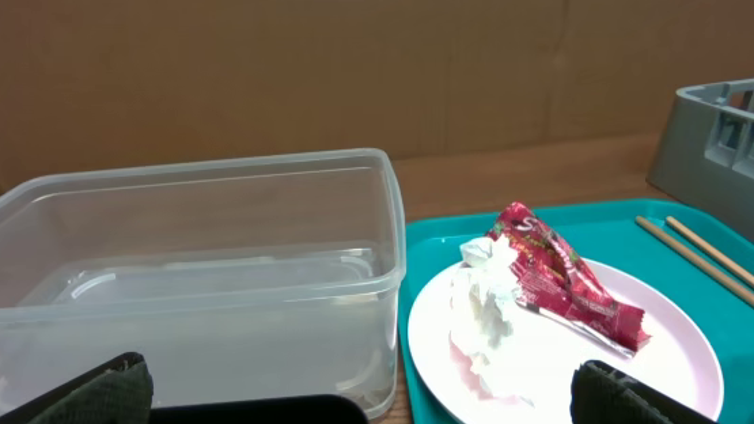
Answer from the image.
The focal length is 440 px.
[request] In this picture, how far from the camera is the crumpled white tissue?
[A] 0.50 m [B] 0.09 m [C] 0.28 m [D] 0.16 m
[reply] [C] 0.28 m
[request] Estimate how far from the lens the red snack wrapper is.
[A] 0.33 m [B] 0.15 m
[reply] [A] 0.33 m
